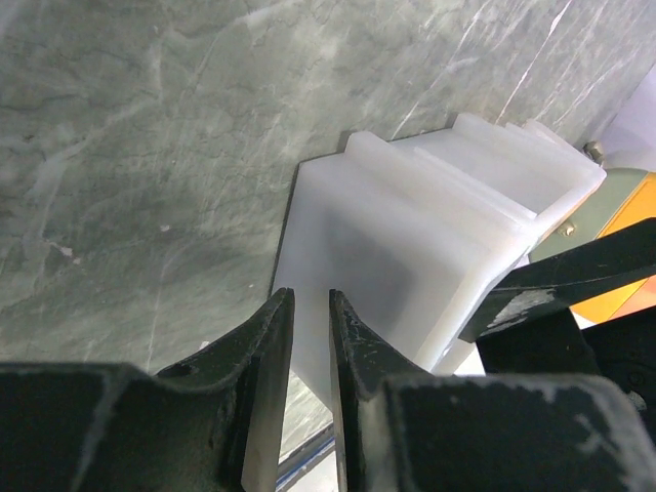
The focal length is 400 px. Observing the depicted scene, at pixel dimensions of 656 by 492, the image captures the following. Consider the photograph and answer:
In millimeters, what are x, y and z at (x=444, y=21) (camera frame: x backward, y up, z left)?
(-161, 92, -47)

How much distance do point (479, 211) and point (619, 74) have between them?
54.4 cm

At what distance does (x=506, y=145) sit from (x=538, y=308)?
0.08 metres

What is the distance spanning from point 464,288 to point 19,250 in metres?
0.11

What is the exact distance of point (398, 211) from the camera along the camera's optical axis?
12.7cm

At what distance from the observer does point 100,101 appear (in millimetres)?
86

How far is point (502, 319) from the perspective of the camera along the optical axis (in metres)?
0.19

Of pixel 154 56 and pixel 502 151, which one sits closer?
pixel 154 56

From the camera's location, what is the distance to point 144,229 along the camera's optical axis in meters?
0.11

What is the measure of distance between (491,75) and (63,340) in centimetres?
23.7

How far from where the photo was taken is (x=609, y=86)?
50.7 cm

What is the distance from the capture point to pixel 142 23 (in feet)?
0.27

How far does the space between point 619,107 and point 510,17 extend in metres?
0.65

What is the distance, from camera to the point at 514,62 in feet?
0.78

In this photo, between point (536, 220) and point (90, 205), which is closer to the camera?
point (90, 205)

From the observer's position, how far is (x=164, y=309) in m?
0.14

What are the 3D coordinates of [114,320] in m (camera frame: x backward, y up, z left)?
(-0.127, -0.023, 0.068)

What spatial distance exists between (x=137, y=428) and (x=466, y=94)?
0.742 ft

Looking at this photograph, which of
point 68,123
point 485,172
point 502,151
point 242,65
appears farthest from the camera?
point 502,151

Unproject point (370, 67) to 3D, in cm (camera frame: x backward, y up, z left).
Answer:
(-14.5, 6.6, -1.6)

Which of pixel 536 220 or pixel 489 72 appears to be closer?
pixel 536 220

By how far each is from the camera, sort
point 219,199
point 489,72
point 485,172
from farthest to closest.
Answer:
1. point 489,72
2. point 485,172
3. point 219,199

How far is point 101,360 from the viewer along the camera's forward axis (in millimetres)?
133
